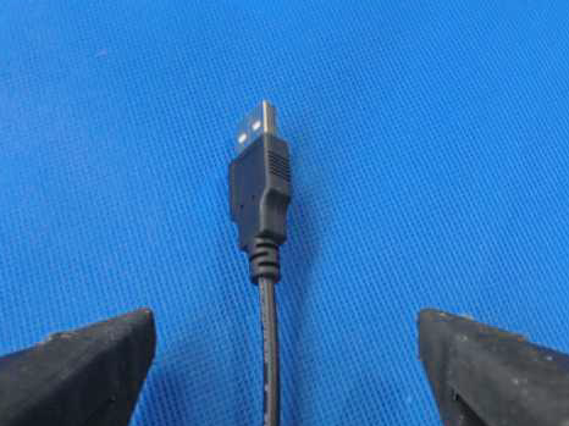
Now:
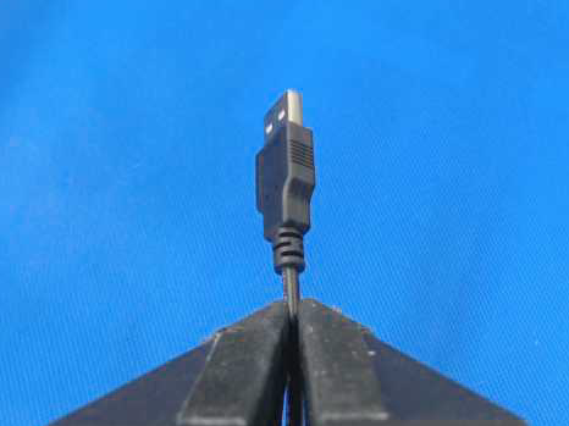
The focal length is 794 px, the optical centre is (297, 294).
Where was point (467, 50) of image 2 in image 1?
out of view
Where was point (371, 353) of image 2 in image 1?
on the gripper
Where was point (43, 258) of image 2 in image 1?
out of view
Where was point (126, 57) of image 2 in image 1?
out of view
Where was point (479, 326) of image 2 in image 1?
[537, 246]
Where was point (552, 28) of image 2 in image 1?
out of view
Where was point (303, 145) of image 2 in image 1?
moved
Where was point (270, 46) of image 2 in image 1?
out of view
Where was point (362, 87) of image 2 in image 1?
out of view
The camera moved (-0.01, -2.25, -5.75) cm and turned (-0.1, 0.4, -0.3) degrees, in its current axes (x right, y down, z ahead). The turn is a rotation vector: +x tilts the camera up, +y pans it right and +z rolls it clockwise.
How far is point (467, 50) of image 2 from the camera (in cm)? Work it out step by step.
Same point in image 1: out of view, so can't triangulate
Depth by eye ≈ 31.3 cm
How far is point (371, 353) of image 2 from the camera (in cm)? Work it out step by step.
Same point in image 1: it moves with the camera, so can't triangulate
Depth by eye ≈ 11.8 cm
